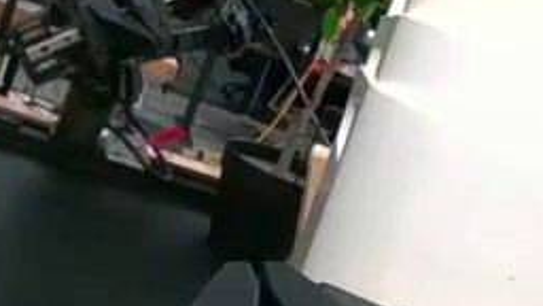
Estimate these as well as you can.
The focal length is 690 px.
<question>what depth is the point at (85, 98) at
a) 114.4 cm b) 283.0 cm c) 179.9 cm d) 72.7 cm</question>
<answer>d)</answer>
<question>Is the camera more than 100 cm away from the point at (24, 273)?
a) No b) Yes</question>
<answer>a)</answer>
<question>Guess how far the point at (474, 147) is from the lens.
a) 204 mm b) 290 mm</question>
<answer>b)</answer>
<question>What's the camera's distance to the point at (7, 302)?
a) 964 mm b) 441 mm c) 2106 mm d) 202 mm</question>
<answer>b)</answer>
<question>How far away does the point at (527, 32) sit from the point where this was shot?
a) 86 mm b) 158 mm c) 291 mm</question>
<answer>c)</answer>
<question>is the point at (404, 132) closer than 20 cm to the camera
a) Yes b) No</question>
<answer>b)</answer>
